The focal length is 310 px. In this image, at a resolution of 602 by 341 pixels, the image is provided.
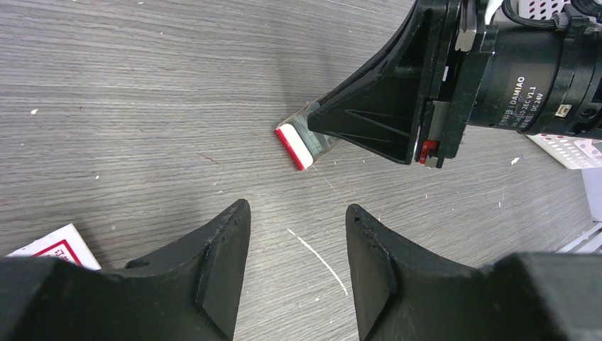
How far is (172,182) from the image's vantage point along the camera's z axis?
0.195 meters

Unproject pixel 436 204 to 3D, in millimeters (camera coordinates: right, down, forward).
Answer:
(150, 35, 337)

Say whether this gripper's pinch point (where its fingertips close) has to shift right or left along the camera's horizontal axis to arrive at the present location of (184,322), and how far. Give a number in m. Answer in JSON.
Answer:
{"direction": "left", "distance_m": 0.023}

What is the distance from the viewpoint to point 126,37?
192 mm

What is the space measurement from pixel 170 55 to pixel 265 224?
0.438 ft

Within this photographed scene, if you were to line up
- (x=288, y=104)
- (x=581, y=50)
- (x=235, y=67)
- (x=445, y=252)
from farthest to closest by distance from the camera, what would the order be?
1. (x=445, y=252)
2. (x=288, y=104)
3. (x=235, y=67)
4. (x=581, y=50)

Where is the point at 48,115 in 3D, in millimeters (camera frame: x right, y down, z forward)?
(-138, -31, 165)

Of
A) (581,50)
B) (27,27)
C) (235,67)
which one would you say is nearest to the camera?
(581,50)

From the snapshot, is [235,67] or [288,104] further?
[288,104]

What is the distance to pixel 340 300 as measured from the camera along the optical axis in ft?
0.824

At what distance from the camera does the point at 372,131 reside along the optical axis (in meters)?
0.209

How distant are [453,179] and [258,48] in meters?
0.268

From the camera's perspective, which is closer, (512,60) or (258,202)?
(512,60)

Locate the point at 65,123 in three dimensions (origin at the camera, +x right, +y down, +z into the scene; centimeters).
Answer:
(-13.1, -2.7, 16.9)

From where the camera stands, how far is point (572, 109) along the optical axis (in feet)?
0.474

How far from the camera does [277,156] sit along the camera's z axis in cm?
23.8

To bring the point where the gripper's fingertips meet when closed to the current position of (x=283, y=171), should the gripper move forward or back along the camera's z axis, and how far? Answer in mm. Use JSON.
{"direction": "forward", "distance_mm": 90}

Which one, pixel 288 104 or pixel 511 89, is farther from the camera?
pixel 288 104

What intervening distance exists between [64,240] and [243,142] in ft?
0.392

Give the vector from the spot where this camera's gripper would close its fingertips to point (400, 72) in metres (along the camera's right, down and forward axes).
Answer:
(0.056, -0.071, 0.014)

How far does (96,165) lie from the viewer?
17.4 cm

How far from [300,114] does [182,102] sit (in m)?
0.088

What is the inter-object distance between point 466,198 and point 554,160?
305 mm

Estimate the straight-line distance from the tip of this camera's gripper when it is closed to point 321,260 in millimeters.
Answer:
113

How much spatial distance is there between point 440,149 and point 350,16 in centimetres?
19.5

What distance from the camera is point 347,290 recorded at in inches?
10.10

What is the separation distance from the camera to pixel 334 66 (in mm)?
283
